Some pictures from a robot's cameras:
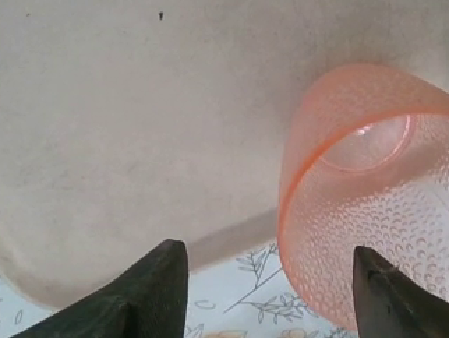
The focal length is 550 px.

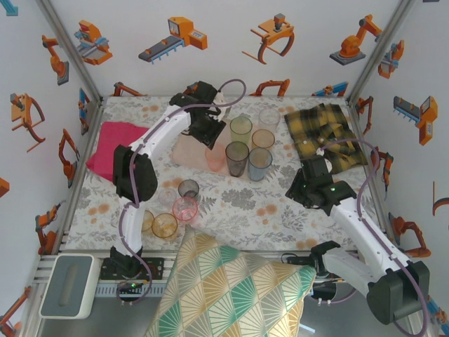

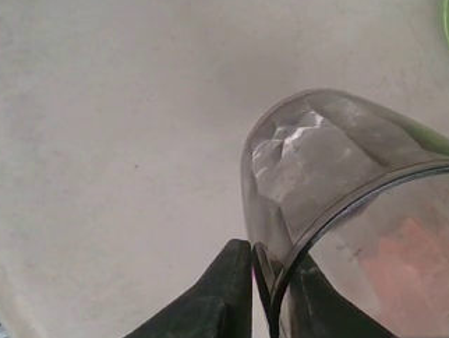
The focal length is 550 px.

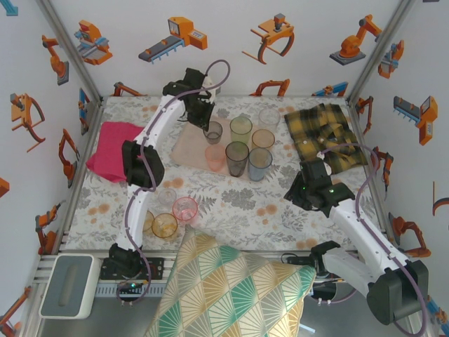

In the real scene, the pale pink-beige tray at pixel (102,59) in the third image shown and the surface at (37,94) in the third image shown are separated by 3.0 centimeters, point to point.
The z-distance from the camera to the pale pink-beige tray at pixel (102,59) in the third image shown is 22.3 centimeters.
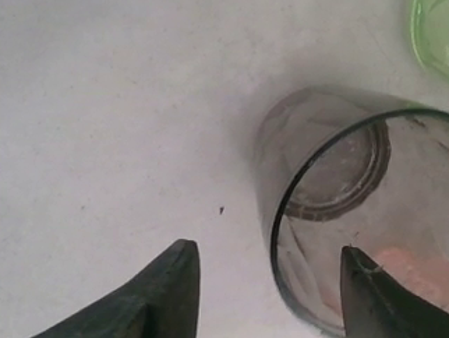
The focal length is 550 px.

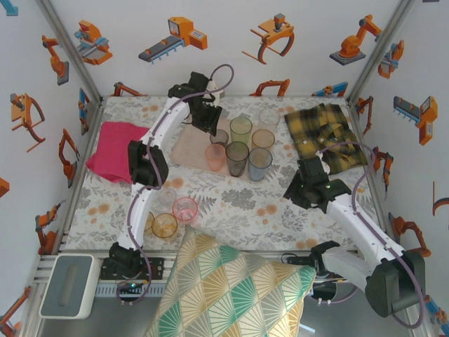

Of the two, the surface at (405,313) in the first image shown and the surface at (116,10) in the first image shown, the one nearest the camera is the surface at (405,313) in the first image shown.
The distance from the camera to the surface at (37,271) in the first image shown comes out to 28.5 centimeters.
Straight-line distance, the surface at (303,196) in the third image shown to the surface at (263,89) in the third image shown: 10.1 centimeters.
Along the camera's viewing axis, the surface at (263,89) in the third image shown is 23.1 centimeters out.
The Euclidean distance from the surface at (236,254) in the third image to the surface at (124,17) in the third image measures 12.6 centimeters.
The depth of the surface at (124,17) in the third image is 21.9 centimeters.
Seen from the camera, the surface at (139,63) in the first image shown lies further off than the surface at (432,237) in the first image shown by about 5.0 centimeters.
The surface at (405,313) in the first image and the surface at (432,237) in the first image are 10.7 centimeters apart.
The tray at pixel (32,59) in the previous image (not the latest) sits 19.6 centimeters from the camera.
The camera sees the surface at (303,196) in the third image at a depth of 13.9 centimeters.
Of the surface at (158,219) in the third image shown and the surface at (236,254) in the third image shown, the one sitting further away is the surface at (158,219) in the third image shown.
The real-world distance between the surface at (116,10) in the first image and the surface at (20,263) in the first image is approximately 13.7 centimeters.
